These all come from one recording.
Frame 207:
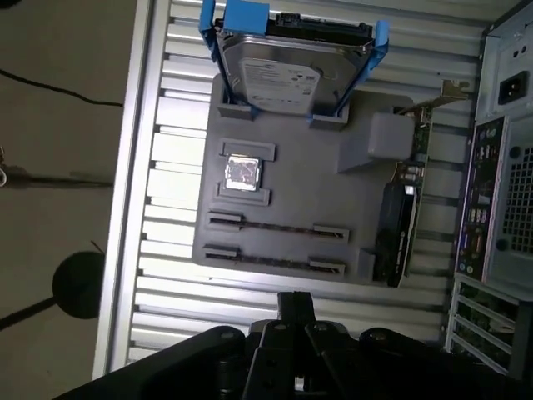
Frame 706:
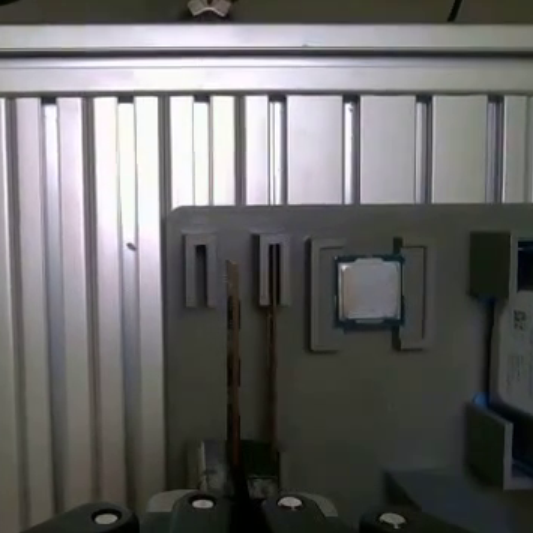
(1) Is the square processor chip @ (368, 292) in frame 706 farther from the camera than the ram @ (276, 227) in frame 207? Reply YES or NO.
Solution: NO
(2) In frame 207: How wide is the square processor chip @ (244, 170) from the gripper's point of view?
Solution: 36mm
